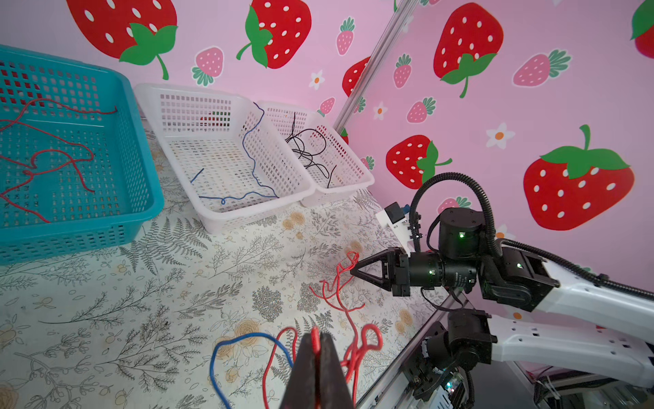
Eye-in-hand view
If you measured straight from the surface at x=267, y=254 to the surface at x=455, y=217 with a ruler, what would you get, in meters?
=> 0.356 m or so.
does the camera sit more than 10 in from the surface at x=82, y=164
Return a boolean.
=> True
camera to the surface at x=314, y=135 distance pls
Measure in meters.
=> I'd estimate 0.824 m.
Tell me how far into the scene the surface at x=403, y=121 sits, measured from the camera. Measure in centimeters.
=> Its depth is about 79.9 cm.
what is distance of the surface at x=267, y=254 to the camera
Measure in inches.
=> It's about 19.2 in away.
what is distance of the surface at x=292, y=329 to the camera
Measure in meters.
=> About 0.416 m from the camera.
